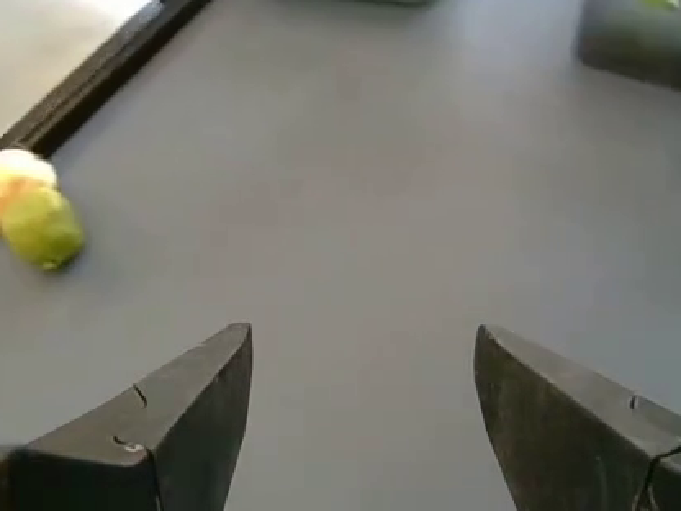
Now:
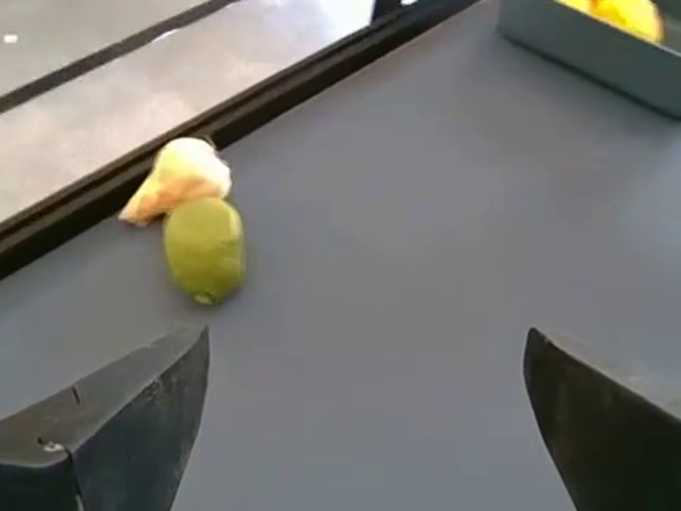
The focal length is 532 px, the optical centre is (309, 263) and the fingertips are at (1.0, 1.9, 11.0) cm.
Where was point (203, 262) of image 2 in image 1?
[35, 234]
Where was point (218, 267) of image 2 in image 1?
[47, 234]
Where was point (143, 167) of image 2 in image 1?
out of view
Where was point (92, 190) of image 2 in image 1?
out of view
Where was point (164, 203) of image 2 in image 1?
[3, 207]
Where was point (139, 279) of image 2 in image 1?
[5, 272]
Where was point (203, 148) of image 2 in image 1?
[20, 154]
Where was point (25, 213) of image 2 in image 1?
out of view
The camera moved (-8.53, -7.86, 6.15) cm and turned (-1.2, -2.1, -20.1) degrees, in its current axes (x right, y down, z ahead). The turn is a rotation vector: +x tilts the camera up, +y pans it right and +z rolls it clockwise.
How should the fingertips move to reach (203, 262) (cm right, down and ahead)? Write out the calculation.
Match in image 1: (35, 234)
Lens distortion: small
With the camera's turn undone = (35, 234) rotated by (1.2, 2.1, 20.1) degrees = (86, 136)
Disparity in y = 136 - 262 = -126 px
Pixels from centre = 136 - 263 = -127 px
Depth = (focal length · move down - pixels from centre · move ahead) / disparity = (532 · (-7.86) - (-127) · 6.15) / (-126) = (-4181.52 - (-781.05)) / (-126) = -3400.47 / (-126) = 27.0 cm
Right of the camera = (x - centre x) · depth / focal length = (203 - 309) · 27.0 / 532 = -5.4 cm
Down from the camera = (y - centre y) · depth / focal length = (262 - 263) · 27.0 / 532 = -0.1 cm
From the fingertips = (right, down, depth) - fingertips = (-5.4, -0.1, 27.0) - (1.0, 1.9, 11.0) = (-6.4, -2.0, 16.0) cm
Between the fingers? no
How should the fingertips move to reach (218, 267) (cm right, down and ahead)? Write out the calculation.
Match in image 1: (47, 234)
Lens distortion: small
With the camera's turn undone = (47, 234) rotated by (1.2, 2.1, 20.1) degrees = (97, 140)
Disparity in y = 140 - 267 = -127 px
Pixels from centre = 140 - 263 = -123 px
Depth = (focal length · move down - pixels from centre · move ahead) / disparity = (532 · (-7.86) - (-123) · 6.15) / (-127) = (-4181.52 - (-756.45)) / (-127) = -3425.07 / (-127) = 27.0 cm
Right of the camera = (x - centre x) · depth / focal length = (218 - 309) · 27.0 / 532 = -4.6 cm
Down from the camera = (y - centre y) · depth / focal length = (267 - 263) · 27.0 / 532 = 0.2 cm
From the fingertips = (right, down, depth) - fingertips = (-4.6, 0.2, 27.0) - (1.0, 1.9, 11.0) = (-5.6, -1.7, 16.0) cm
Between the fingers? no
